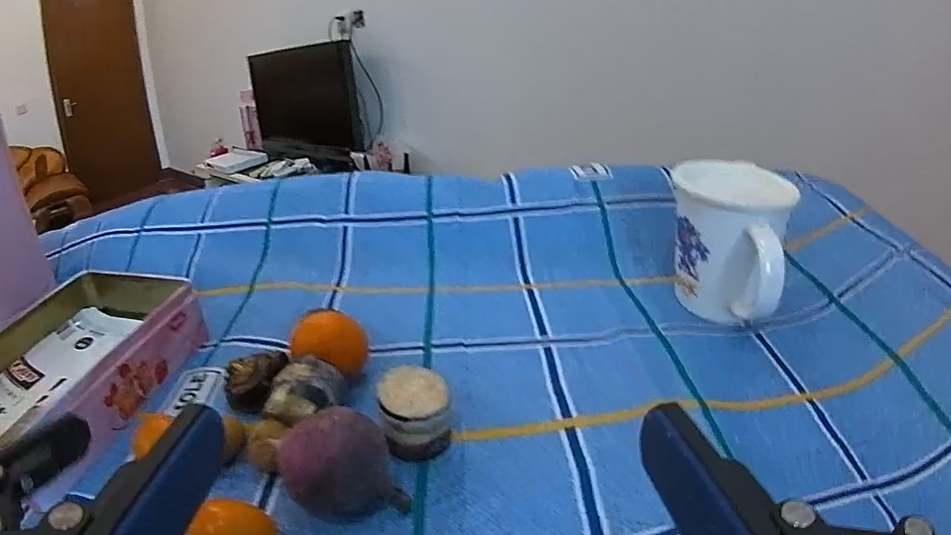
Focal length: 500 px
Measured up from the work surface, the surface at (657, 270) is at 0 mm.
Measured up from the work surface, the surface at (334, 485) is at 29 mm.
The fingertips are 100 mm off the work surface.
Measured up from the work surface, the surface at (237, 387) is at 16 mm.
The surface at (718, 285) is 28 mm above the work surface.
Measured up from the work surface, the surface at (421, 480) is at 0 mm.
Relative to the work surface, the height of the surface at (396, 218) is 34 mm.
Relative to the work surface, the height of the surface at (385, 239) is 21 mm.
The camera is 190 mm above the work surface.
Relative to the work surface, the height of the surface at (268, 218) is 39 mm.
